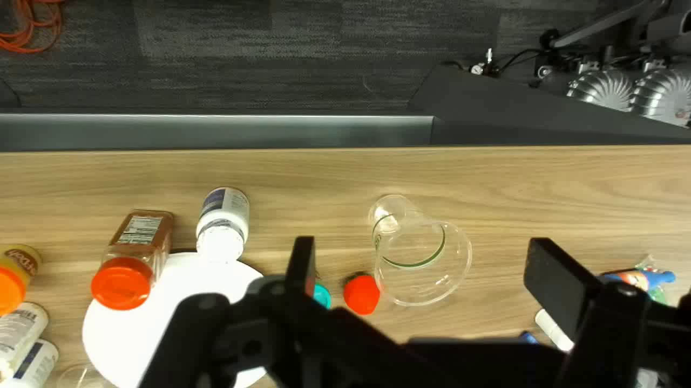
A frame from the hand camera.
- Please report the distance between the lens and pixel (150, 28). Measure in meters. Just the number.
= 1.267
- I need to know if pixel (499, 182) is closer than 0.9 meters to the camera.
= Yes.
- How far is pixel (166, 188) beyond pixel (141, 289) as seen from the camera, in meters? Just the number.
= 0.080
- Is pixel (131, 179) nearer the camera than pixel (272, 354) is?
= No.
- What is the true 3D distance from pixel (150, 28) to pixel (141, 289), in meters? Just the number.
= 1.220
